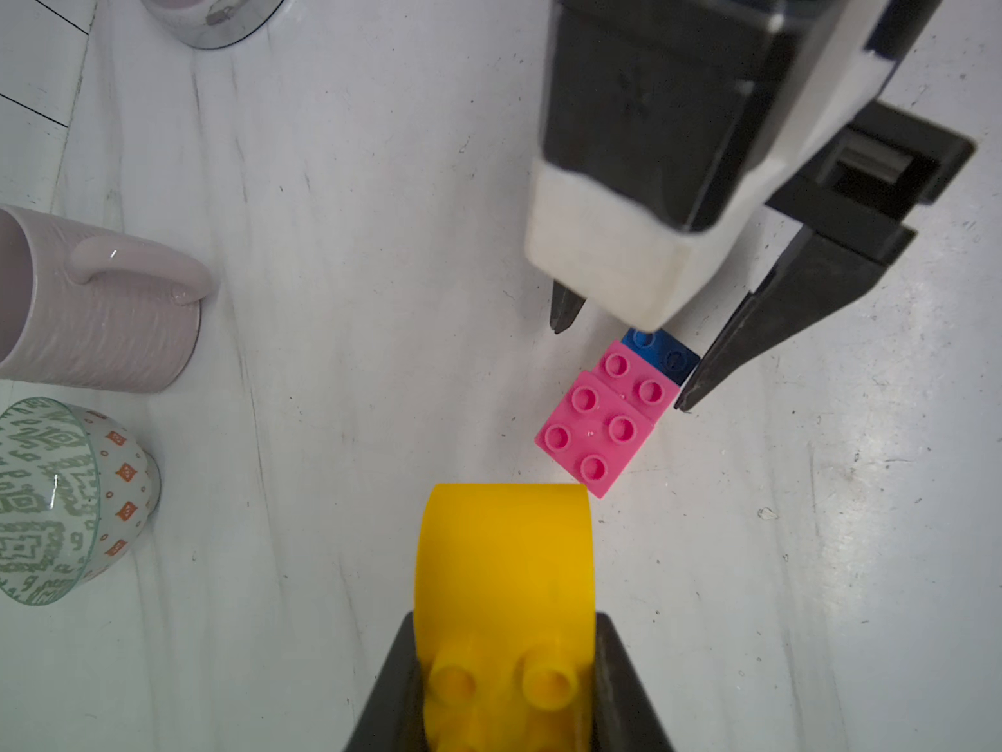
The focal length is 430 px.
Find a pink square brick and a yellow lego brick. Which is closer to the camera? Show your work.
Pink square brick: at (593, 432), depth ~ 16.3 cm
Yellow lego brick: at (503, 564), depth ~ 7.4 cm
Compare the depths: 7.4 < 16.3
Closer to the camera: yellow lego brick
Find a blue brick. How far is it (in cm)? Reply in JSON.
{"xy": [658, 347], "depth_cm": 17.9}
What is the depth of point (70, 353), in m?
0.25
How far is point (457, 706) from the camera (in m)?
0.07
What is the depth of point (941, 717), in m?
0.18
